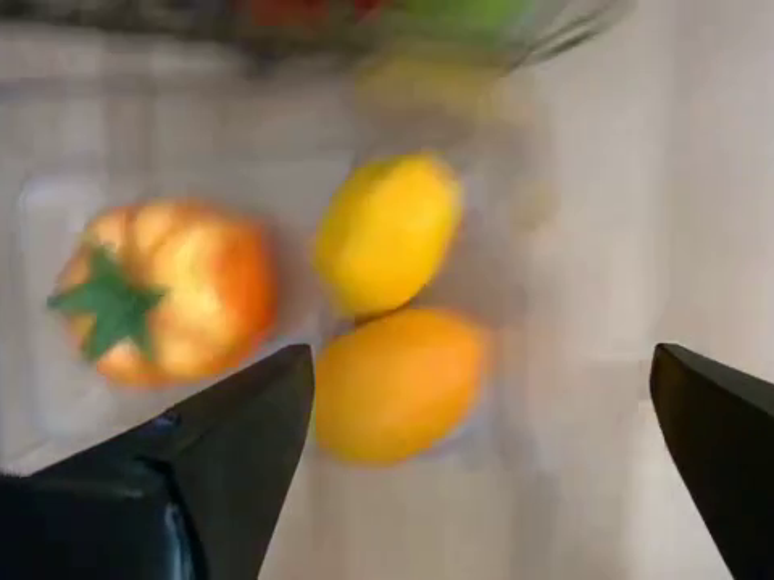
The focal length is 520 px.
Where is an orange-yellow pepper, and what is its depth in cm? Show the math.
Location: (163, 311)
Endpoints: (162, 202), (162, 384)
Size in the image = 384 - 202 = 182 px
True size: about 7.1 cm
Depth = focal length * true size / size in the image = 520 * 7.1 / 182 = 20.3 cm
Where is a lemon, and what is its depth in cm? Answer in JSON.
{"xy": [386, 229], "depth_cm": 18.0}
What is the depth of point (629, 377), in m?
0.23
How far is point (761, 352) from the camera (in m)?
0.23
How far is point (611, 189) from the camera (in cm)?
23.1
